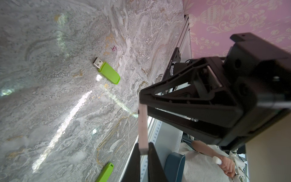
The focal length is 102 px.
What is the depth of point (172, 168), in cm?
47.3
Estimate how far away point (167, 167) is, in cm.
48.8
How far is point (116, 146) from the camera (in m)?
0.219
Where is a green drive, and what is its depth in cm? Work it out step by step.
Position in the image: (107, 72)
Opposite edges: (94, 60), (118, 81)
Span in pixels = √((118 - 94)² + (81 - 60)²) = 32 px
Actual span ≈ 5.4 cm
Depth = focal length × actual span / span in pixels = 102 × 5.4 / 32 = 17.2 cm
